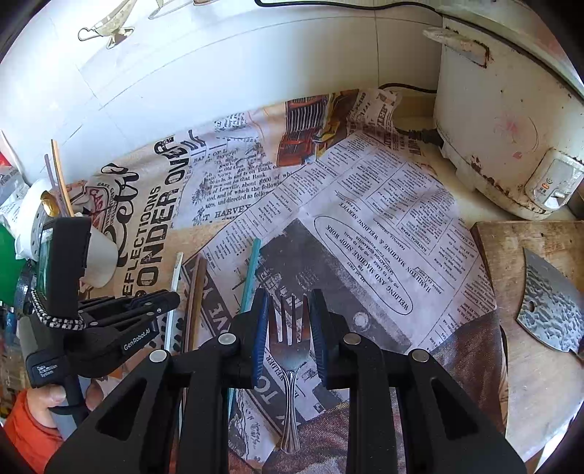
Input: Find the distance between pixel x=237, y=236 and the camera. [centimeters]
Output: approximately 25 centimeters
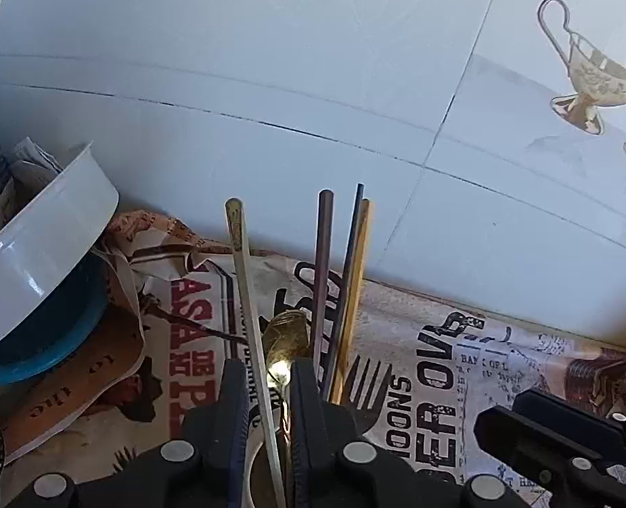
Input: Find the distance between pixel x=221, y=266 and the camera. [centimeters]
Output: approximately 34 centimeters
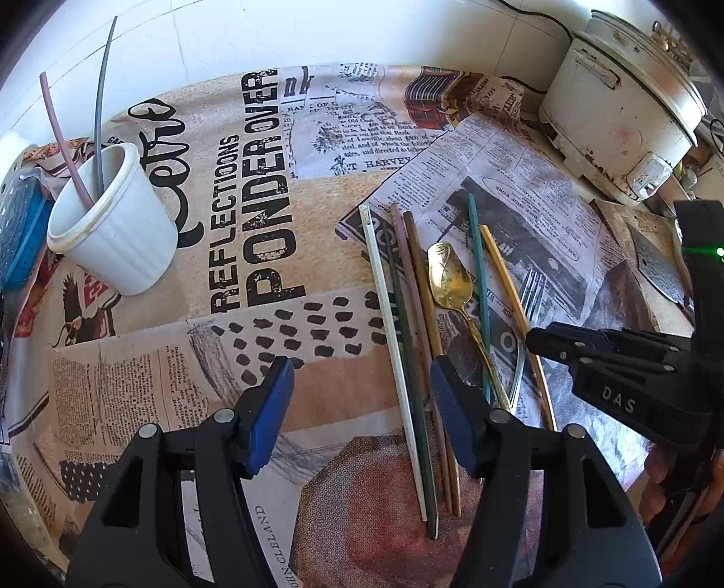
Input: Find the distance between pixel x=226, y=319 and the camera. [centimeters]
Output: approximately 17 centimeters
